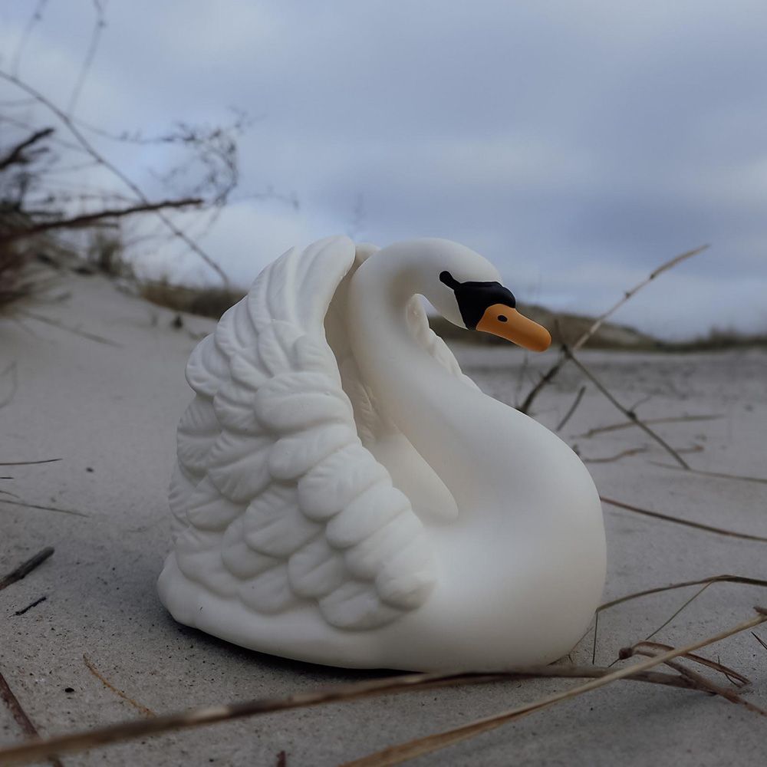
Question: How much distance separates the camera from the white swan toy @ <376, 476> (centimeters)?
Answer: 22.6 cm

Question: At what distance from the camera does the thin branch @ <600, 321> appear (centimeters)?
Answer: 36.1 cm

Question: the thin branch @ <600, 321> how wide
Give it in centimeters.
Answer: 0.2 cm

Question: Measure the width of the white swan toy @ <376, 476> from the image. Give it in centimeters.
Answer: 9.0 cm

